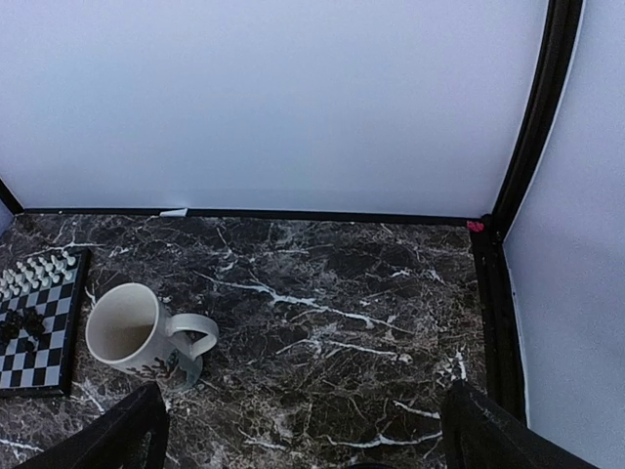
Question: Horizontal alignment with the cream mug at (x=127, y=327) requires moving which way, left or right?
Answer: left

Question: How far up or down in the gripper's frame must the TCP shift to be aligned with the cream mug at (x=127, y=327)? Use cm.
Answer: 15.5 centimeters down

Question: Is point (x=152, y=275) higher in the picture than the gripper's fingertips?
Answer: yes

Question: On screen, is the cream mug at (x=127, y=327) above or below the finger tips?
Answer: above

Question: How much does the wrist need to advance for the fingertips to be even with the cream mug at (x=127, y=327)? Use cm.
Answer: 19.8 centimeters

